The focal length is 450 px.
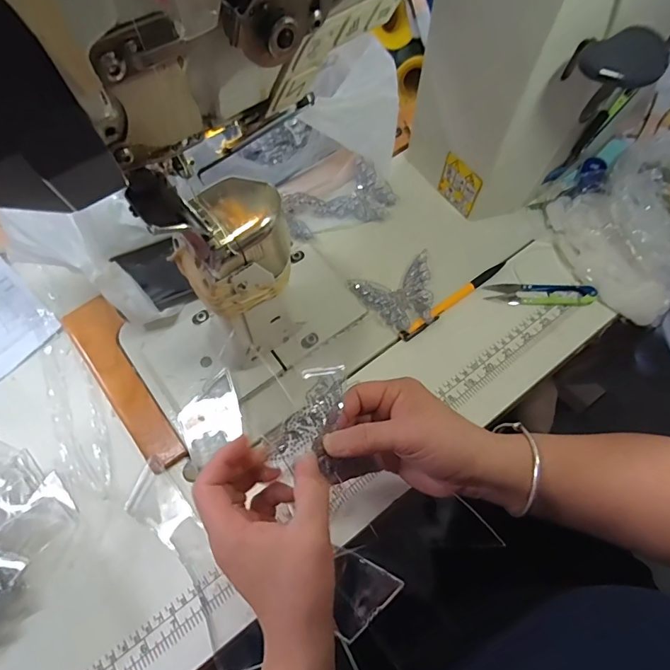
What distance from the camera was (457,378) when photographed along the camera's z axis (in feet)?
1.370

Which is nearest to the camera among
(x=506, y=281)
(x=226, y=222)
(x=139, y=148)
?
(x=139, y=148)

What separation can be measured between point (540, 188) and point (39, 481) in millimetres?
565

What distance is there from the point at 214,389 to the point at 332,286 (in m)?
0.153

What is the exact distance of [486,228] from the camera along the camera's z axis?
0.493 m

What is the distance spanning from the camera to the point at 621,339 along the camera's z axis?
52.3 cm

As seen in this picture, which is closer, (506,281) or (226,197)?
(226,197)

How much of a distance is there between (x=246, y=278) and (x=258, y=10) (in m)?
0.173

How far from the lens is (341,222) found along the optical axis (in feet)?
1.598

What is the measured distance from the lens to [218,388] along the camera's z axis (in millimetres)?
412

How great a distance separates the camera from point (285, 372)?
1.407 feet

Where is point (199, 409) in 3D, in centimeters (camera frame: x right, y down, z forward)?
(-12.2, 6.8, 40.9)

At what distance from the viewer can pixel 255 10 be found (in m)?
0.150

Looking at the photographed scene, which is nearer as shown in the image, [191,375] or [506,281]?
[191,375]

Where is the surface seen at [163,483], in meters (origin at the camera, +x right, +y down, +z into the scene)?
(-0.148, 0.129, 0.393)

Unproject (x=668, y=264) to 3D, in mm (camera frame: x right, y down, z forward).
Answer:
(295, -62, 393)

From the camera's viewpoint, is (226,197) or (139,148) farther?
(226,197)

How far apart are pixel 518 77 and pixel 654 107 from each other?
0.335 meters

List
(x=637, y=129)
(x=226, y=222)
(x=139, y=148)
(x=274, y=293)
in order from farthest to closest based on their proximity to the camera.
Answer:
(x=637, y=129) → (x=274, y=293) → (x=226, y=222) → (x=139, y=148)

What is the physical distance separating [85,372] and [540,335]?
44.8 cm

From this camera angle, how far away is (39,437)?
427 millimetres

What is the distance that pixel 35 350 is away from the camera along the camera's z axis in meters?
0.476

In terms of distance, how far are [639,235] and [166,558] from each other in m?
0.489
